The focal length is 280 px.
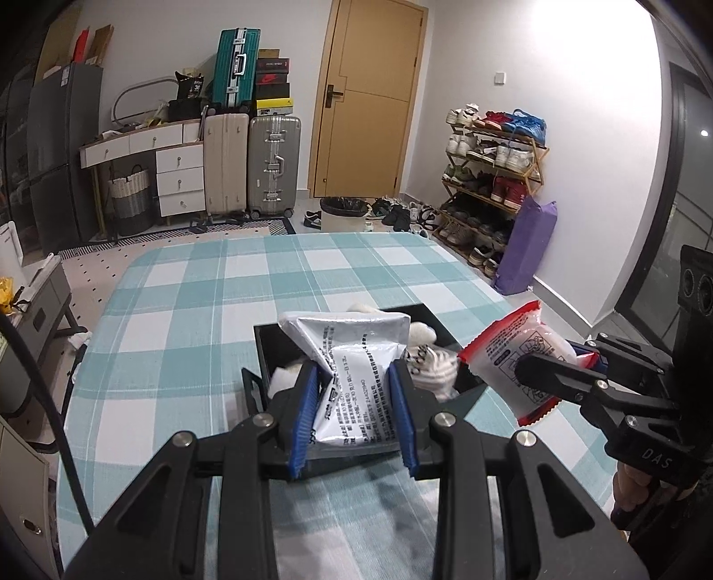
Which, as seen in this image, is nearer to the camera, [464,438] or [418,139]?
[464,438]

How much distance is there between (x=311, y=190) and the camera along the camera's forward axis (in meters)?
2.327

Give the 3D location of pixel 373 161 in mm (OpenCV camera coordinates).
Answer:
(163, -1201, 2364)

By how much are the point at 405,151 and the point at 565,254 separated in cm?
179.7

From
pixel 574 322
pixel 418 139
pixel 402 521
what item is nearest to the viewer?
pixel 402 521

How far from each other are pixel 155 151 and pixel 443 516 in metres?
2.017

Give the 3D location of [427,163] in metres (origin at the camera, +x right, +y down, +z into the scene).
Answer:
(0.638, -1.145, 2.232)

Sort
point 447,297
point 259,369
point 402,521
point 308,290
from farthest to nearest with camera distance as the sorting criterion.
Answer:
point 447,297 > point 308,290 > point 259,369 > point 402,521

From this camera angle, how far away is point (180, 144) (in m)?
1.305

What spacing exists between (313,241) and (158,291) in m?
0.324

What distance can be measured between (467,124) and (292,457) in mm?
1853

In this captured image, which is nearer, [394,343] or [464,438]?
[464,438]

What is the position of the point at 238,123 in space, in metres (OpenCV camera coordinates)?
(-0.740, -1.053, 1.379)

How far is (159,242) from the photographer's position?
4.585 feet

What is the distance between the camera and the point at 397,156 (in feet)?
7.910

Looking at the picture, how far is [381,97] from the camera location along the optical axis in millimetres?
2001

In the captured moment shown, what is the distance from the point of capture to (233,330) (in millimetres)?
312

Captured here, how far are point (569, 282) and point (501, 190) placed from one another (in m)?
0.646

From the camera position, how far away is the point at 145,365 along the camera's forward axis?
23.5cm

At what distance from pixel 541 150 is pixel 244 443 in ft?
5.632

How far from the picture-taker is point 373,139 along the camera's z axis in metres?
2.234

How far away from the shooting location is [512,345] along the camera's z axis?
0.125 m

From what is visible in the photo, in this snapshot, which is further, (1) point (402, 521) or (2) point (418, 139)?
(2) point (418, 139)
